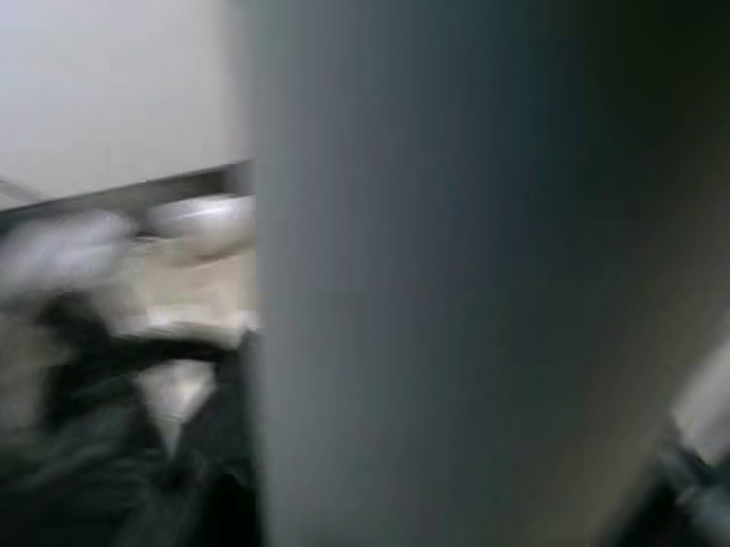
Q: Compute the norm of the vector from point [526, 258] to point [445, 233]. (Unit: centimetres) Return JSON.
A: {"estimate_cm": 0.7}
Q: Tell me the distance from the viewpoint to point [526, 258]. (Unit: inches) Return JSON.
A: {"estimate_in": 1.6}
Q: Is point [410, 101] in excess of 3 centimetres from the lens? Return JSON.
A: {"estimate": true}
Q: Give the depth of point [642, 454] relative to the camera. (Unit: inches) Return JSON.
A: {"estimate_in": 2.1}
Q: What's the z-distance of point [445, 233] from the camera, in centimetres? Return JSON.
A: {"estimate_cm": 4.1}
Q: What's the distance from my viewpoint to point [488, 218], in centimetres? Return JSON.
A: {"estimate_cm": 4.0}
